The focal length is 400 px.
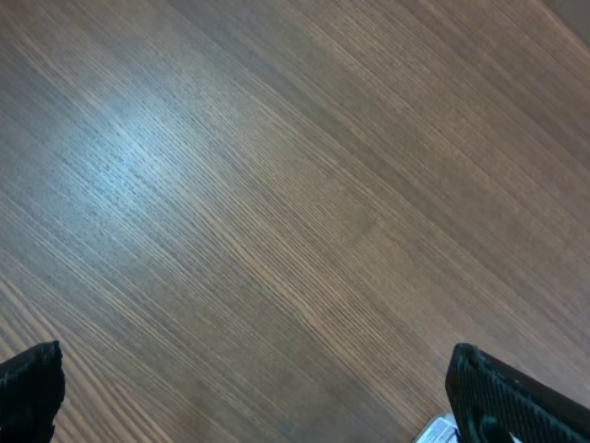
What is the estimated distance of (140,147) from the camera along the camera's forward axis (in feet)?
0.963

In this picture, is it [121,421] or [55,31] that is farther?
[55,31]

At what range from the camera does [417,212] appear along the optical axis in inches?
13.39

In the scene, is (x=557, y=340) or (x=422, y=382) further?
(x=557, y=340)

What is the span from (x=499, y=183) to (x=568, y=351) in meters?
0.151

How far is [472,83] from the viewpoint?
37.4 cm

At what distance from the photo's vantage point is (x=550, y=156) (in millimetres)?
381

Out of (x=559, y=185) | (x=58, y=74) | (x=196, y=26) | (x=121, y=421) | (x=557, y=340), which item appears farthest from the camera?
(x=559, y=185)

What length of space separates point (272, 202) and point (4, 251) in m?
0.195

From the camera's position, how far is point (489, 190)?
36.0 cm

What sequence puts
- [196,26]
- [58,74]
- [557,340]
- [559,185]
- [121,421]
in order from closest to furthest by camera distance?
[121,421] < [58,74] < [196,26] < [557,340] < [559,185]

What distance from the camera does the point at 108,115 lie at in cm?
29.1

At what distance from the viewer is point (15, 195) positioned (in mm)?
266

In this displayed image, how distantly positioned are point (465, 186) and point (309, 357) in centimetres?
19.6

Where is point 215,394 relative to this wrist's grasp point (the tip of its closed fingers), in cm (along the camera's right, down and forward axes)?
(-4.7, 8.9, 18.4)

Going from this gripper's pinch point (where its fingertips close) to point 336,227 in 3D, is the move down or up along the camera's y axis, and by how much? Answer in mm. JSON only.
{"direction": "up", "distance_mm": 30}

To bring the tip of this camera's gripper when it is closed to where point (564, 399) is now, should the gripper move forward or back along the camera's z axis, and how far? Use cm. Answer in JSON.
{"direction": "back", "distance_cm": 2.4}

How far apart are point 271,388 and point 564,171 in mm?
323

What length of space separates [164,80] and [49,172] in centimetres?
11.1

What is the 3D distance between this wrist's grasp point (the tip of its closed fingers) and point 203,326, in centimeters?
20.2

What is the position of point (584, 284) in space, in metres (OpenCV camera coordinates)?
(0.250, 0.055, 0.368)

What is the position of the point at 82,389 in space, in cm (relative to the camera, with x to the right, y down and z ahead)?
(-14.5, 11.5, 25.8)

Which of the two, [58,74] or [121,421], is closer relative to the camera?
[121,421]

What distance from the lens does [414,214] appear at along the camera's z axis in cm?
33.9

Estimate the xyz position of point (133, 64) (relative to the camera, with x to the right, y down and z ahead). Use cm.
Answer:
(-12.7, -12.3, 30.2)

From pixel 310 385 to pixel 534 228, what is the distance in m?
0.237

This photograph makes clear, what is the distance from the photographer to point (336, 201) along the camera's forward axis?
32.4cm
